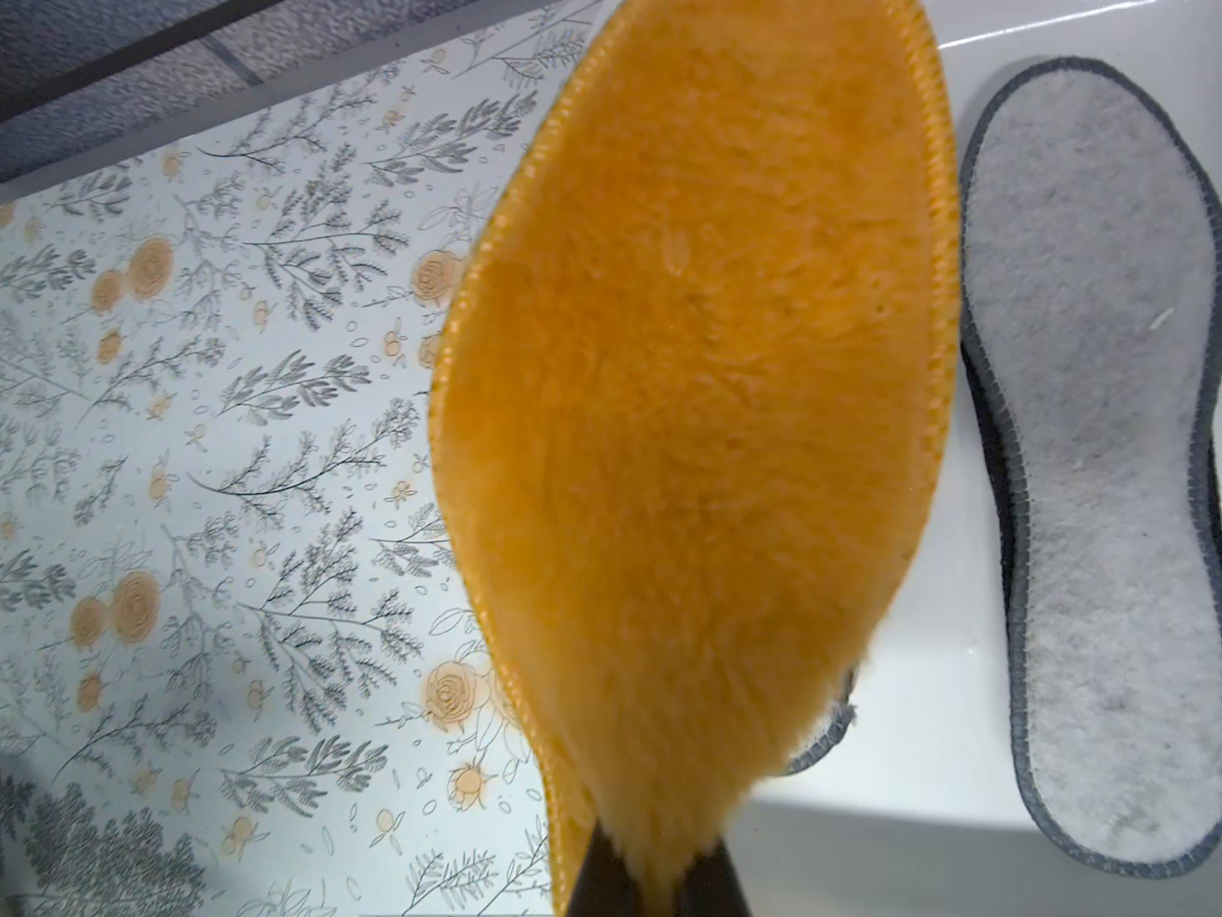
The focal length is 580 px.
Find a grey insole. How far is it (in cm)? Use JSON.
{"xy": [1102, 459], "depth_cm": 19.3}
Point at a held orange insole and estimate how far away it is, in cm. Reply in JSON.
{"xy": [692, 360], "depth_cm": 8.3}
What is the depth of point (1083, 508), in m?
0.194
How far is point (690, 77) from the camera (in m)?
0.089
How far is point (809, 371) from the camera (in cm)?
8.2
